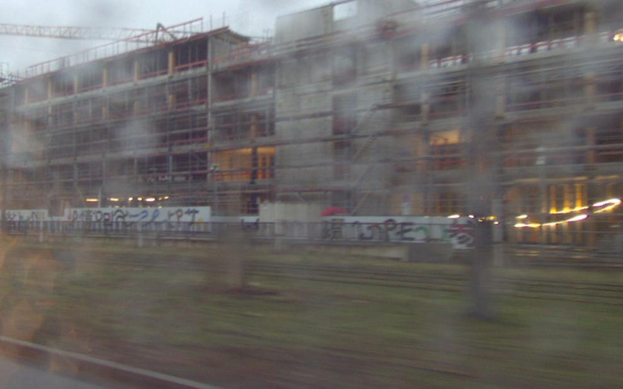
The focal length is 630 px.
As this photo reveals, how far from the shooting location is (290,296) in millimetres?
11990

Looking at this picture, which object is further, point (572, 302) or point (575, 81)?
point (575, 81)

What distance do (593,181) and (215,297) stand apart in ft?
120

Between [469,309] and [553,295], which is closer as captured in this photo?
[469,309]

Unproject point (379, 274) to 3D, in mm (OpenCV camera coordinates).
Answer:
(1894, 2261, 18841)

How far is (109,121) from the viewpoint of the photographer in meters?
66.2

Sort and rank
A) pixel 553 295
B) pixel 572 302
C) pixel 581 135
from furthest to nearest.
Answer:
pixel 581 135, pixel 553 295, pixel 572 302

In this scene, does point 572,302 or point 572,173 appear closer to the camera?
point 572,302

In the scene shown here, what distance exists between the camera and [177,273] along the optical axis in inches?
702

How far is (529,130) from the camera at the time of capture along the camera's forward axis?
49.5 meters

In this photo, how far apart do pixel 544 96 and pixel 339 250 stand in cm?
2605

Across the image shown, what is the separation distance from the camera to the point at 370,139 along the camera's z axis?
51.2 metres

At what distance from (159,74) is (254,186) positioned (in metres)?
17.9

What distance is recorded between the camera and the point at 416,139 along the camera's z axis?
54.0 metres

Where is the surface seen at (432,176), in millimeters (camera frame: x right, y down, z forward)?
(8668, -1309, 48104)

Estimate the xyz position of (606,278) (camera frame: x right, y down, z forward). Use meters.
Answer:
(8.10, 2.28, 19.13)

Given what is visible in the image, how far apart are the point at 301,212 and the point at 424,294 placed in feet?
110

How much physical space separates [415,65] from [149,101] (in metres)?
35.7

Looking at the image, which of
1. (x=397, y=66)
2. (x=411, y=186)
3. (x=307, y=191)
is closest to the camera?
(x=411, y=186)

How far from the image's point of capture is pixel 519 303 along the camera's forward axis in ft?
40.9

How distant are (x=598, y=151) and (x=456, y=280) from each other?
97.0ft

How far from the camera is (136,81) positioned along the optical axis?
6657 centimetres

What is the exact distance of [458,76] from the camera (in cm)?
4772
